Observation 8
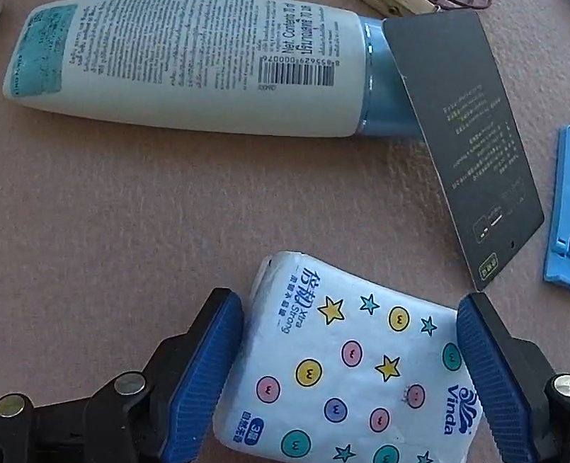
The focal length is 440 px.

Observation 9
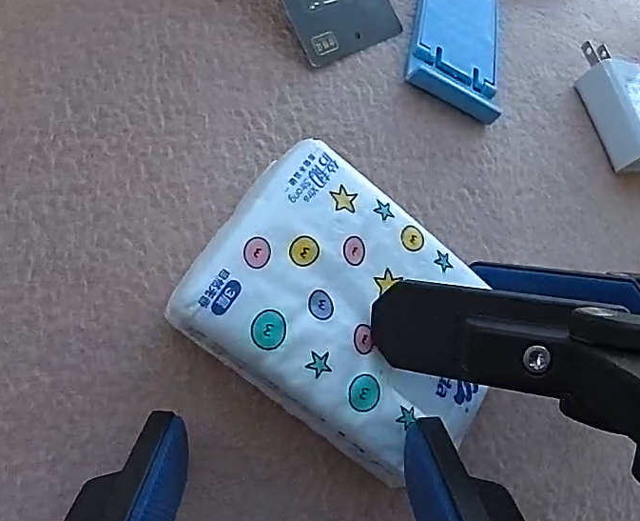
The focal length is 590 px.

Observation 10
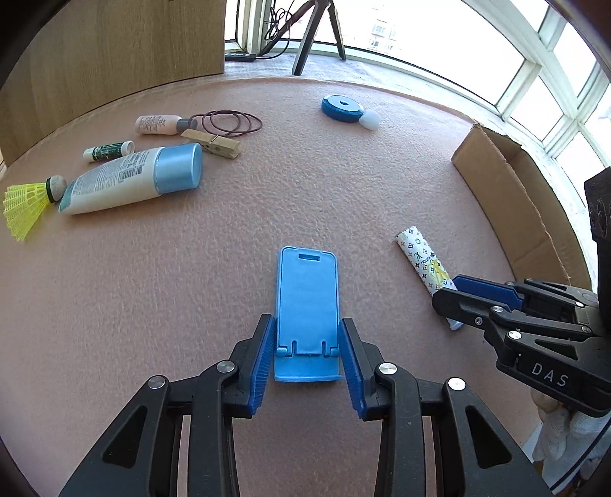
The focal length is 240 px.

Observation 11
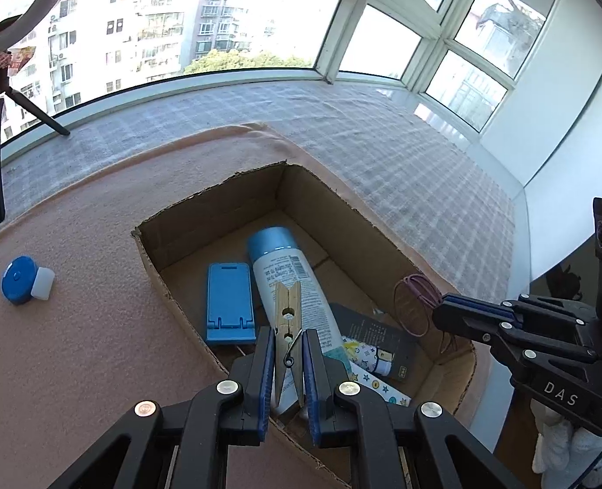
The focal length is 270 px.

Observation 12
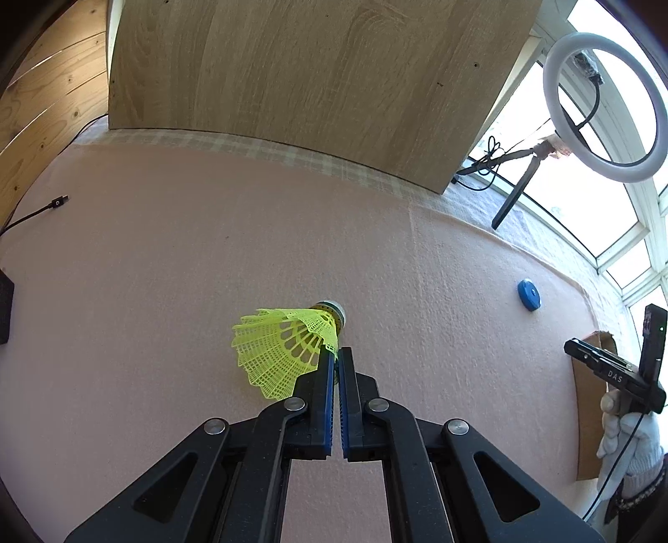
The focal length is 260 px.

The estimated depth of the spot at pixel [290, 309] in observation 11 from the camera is 13.1 cm.
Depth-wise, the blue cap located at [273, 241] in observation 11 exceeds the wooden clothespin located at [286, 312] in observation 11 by 9.8 cm.
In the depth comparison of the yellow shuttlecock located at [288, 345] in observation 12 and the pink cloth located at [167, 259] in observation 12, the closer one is the yellow shuttlecock.
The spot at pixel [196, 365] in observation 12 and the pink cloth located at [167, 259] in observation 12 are 9.1 cm apart.
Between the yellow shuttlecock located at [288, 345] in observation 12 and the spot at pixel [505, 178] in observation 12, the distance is 61.6 cm.
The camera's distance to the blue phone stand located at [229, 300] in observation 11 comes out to 20.5 cm.
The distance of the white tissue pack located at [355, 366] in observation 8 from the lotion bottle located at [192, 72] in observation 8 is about 8.9 cm.
